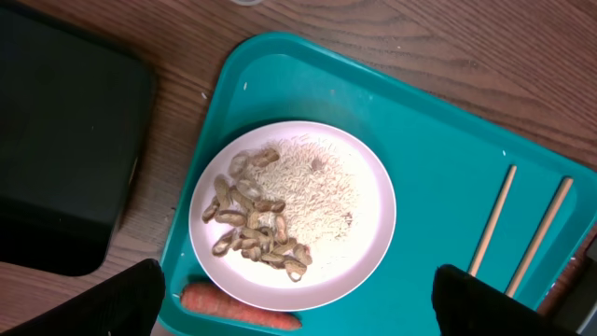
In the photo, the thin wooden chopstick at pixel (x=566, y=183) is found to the right of the gripper.
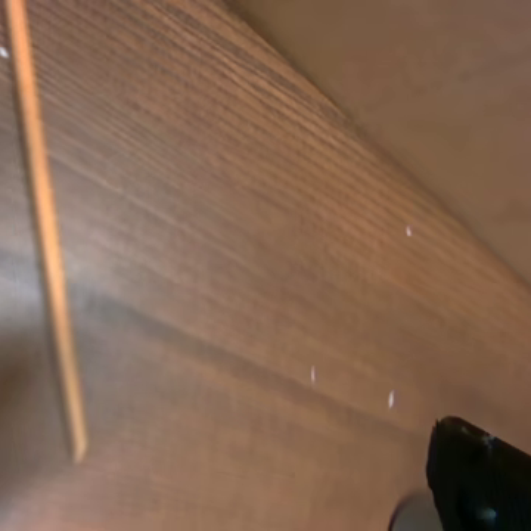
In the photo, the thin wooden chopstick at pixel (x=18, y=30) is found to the left of the gripper.
